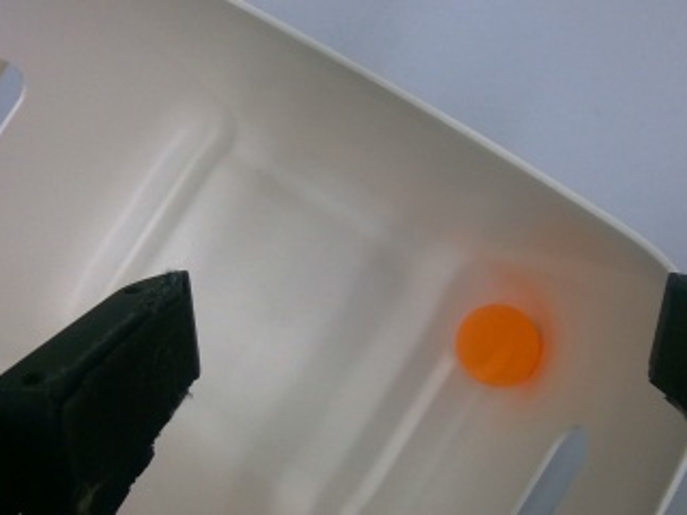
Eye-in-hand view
3D distance between the spot at pixel (366, 310) and the orange ball located at (501, 346) (mm):
75
depth reading for the orange ball located at (501, 346) (mm):
241
real distance the spot at pixel (56, 314) to the spot at pixel (28, 194) (mm):
76
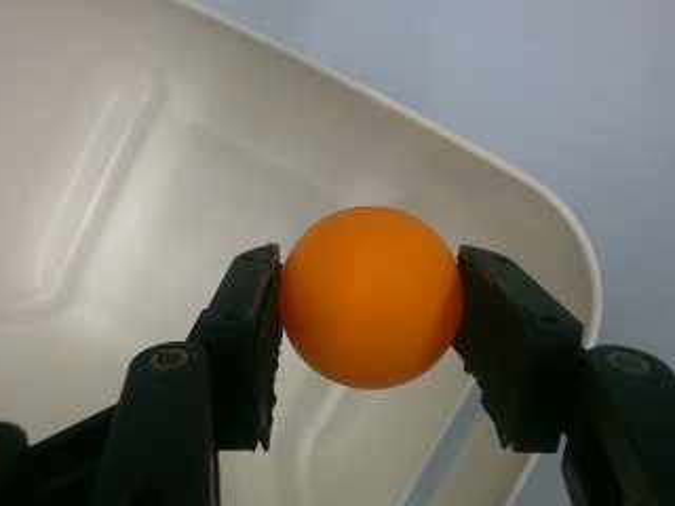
3D distance between the spot at pixel (673, 81) and the spot at pixel (566, 237) (mm):
193
depth reading for the orange ball located at (370, 294) (mm):
76
real distance the spot at pixel (587, 138) to the orange ball located at (370, 294) (mm):
229
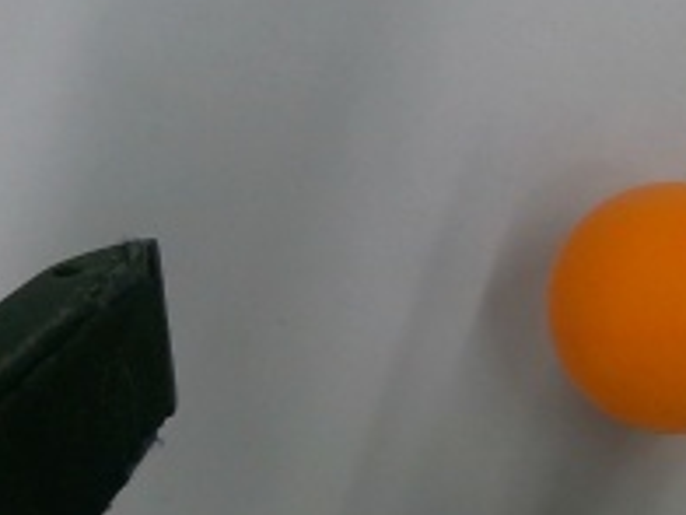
3D distance between the spot at pixel (169, 134) and the orange ball located at (677, 306) (mm):
113
depth reading for the spot at pixel (169, 134) (mm):
171
real distance the spot at pixel (474, 306) to the spot at pixel (288, 278) (mm):
39
